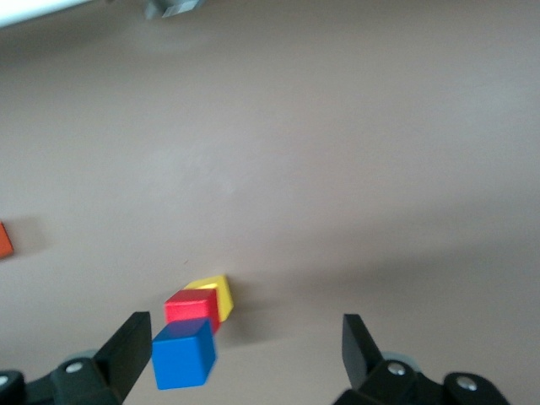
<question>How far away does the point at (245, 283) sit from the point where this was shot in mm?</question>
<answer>Roughly 445mm</answer>
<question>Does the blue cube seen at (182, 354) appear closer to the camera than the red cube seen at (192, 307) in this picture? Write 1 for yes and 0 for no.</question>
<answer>1</answer>
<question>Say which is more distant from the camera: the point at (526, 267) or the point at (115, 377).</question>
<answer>The point at (526, 267)</answer>
